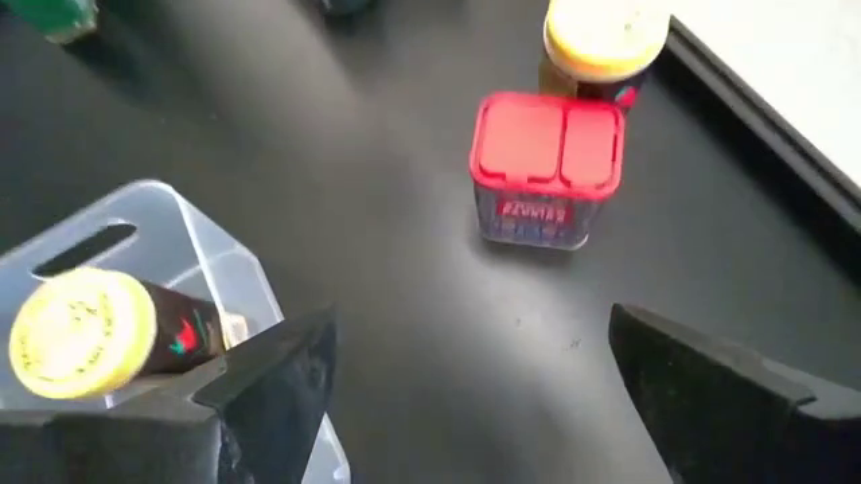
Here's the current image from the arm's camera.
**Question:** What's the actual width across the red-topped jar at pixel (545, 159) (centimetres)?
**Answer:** 6.5 centimetres

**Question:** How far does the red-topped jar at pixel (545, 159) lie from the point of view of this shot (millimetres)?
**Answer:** 192 millimetres

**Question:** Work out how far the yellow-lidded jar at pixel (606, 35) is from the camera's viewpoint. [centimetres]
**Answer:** 17.7 centimetres

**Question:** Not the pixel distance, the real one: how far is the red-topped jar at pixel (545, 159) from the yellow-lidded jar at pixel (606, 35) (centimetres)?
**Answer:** 5.4 centimetres

